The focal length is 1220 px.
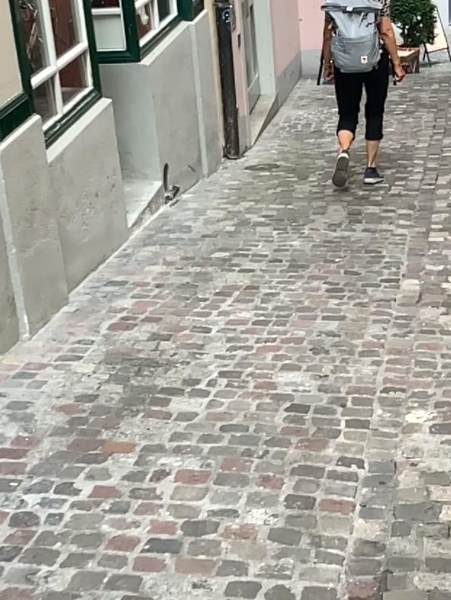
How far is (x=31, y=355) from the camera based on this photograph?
457cm

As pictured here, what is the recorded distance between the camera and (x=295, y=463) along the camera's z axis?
3.64 meters

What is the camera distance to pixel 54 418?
4.00 meters

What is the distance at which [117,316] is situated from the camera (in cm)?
500

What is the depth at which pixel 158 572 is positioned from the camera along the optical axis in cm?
303

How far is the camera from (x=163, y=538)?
320cm

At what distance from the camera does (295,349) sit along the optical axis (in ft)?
15.1
